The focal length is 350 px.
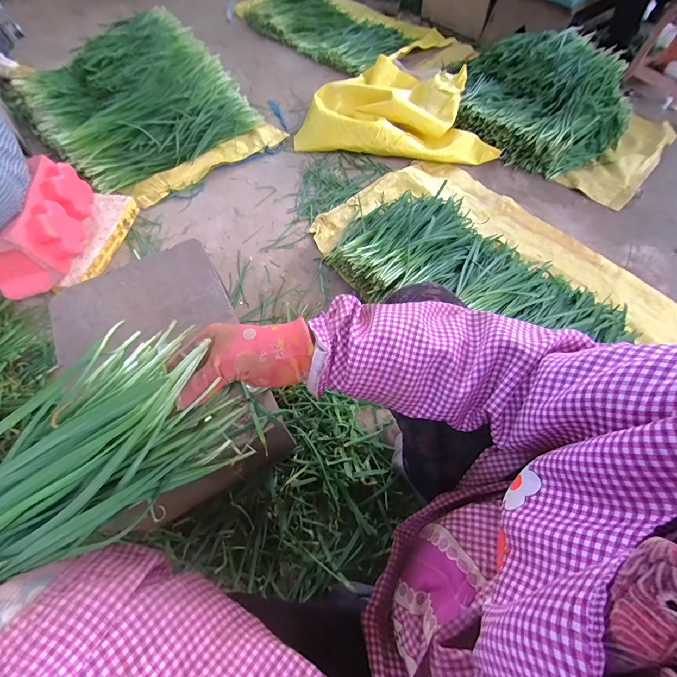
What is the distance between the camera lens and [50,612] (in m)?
0.228

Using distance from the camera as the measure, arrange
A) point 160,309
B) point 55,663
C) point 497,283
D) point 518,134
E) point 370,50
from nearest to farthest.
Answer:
point 55,663 → point 160,309 → point 497,283 → point 518,134 → point 370,50

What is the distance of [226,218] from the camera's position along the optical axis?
102.8 centimetres

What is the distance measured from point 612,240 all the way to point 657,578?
1.176m

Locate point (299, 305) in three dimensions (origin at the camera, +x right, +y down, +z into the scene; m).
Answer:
(-0.098, -0.084, 0.873)

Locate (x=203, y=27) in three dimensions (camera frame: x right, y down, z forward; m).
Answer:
(-0.626, -1.440, 1.613)

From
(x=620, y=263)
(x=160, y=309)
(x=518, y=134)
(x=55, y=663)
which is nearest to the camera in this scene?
(x=55, y=663)

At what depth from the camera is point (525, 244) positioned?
978mm

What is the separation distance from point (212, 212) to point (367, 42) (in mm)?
1036

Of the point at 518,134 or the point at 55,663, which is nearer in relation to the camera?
the point at 55,663

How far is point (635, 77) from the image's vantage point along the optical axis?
1423mm

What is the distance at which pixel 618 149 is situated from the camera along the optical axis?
3.982 ft

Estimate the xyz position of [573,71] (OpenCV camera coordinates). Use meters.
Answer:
(0.804, -0.912, 1.190)

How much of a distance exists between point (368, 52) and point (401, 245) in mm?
1088

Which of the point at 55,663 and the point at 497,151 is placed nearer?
the point at 55,663

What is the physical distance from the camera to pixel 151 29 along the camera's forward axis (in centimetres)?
115.0

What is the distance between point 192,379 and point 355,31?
1.717 meters

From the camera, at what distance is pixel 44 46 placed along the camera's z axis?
1.581m

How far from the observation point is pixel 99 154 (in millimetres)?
1028

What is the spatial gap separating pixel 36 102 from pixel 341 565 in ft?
5.387

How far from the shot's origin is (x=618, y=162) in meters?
1.186

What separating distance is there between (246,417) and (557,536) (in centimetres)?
40.4

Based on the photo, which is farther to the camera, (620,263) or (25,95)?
(25,95)
